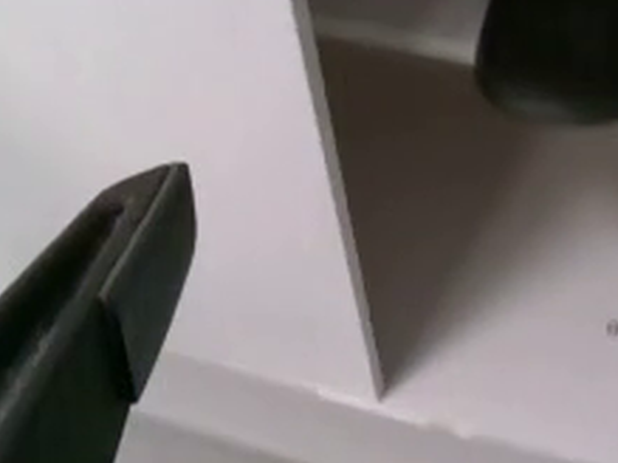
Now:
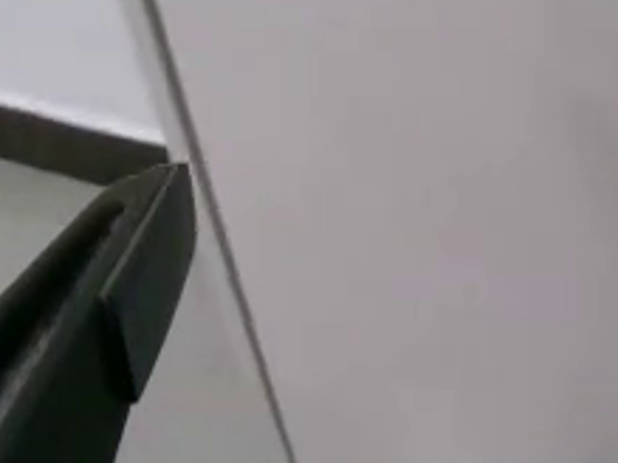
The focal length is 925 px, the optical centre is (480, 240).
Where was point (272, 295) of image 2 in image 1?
out of view
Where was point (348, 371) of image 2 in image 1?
out of view
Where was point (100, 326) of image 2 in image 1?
on the gripper
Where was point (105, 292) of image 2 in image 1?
on the gripper
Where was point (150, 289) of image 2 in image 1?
on the gripper
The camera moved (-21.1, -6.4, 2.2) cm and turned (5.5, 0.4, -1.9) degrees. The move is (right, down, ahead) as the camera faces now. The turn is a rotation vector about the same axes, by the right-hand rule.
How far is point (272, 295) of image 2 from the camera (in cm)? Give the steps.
In image 1: out of view, so can't triangulate
Estimated depth ~ 41.1 cm
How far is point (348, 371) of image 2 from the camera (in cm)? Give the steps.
In image 1: out of view, so can't triangulate
Estimated depth ~ 44.3 cm
